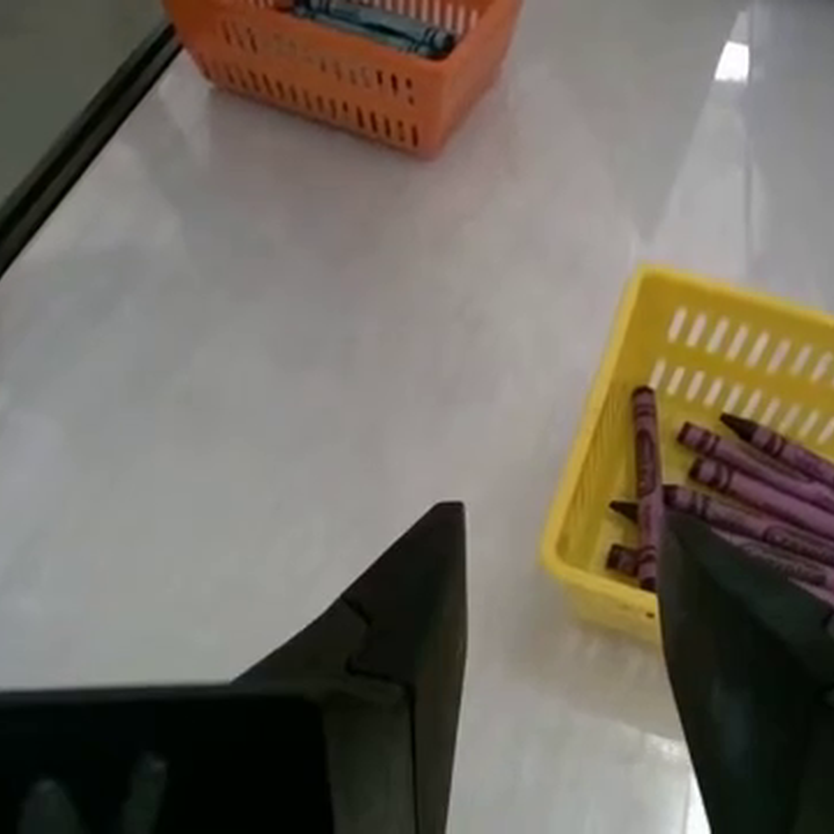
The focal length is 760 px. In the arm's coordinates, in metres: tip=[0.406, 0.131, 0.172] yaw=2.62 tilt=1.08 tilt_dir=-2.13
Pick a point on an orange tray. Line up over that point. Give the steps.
Orange tray: pixel (337, 68)
Where the gripper would land: (503, 802)
Offset right in the image ≈ -0.078 m
Offset up in the image ≈ 0.271 m
Image right, in the arm's axes = (cos(yaw), sin(yaw)) = (cos(2.62), sin(2.62)) = (-0.867, 0.498)
Image up, in the arm's axes = (-sin(yaw), cos(yaw)) = (-0.498, -0.867)
Move = offset right × image right + offset up × image up = -0.078 × (-0.867, 0.498) + 0.271 × (-0.498, -0.867) = (-0.067, -0.274) m
Goal = tip + move = (0.406, 0.131) + (-0.067, -0.274) = (0.339, -0.143) m
Distance to move = √((-0.067)² + (-0.274)²) = 0.282 m
Lined up already (within 0.02 m)? 0.282 ≥ 0.02, so no
